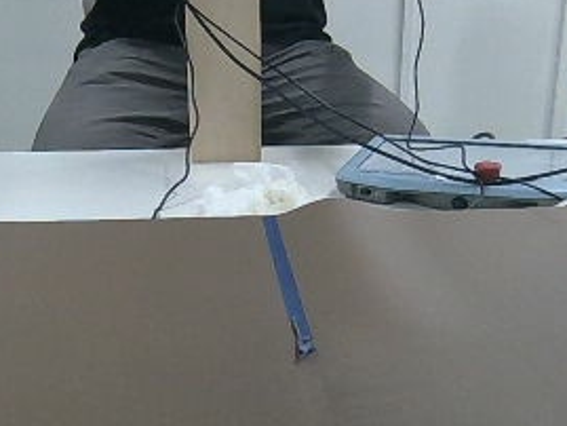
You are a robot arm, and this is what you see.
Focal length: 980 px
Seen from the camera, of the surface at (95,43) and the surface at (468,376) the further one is the surface at (95,43).
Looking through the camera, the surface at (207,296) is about 57 centimetres away.
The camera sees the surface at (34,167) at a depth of 130 centimetres.
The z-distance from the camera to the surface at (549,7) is 265 centimetres.
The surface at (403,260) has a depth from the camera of 63 centimetres.
